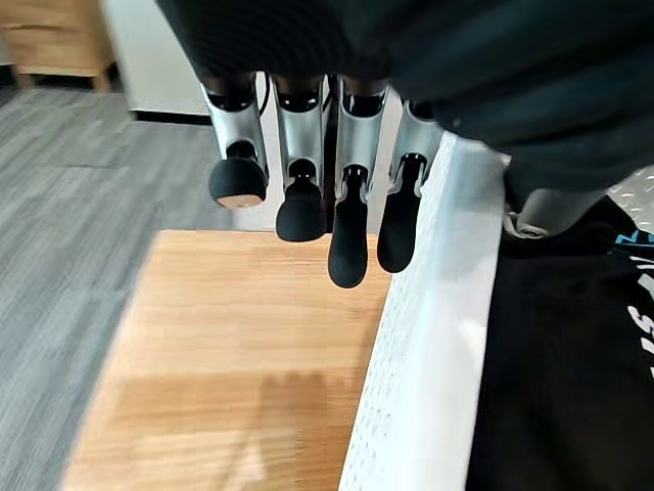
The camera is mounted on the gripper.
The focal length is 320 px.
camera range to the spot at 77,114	52.8 in
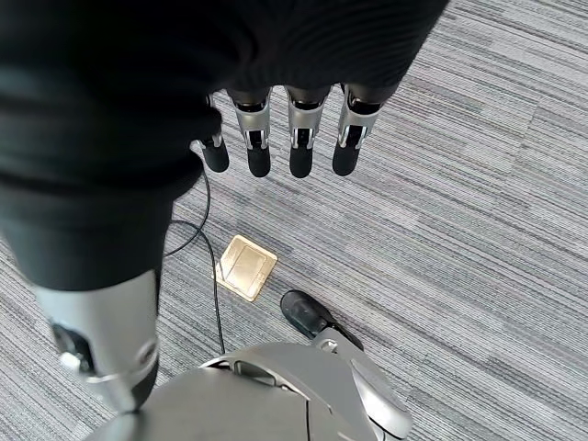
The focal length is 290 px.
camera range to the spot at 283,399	6.1 in
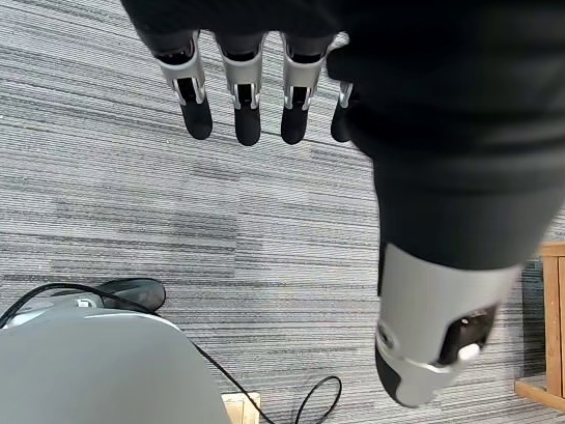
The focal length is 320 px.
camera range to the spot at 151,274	22.7 in
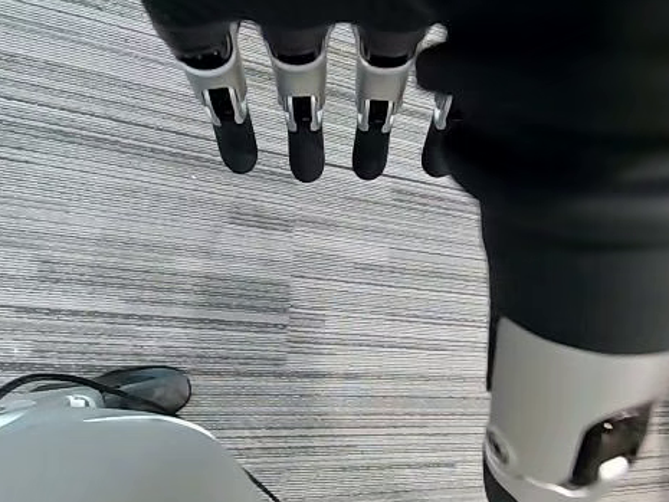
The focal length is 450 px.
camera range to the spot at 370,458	24.7 in
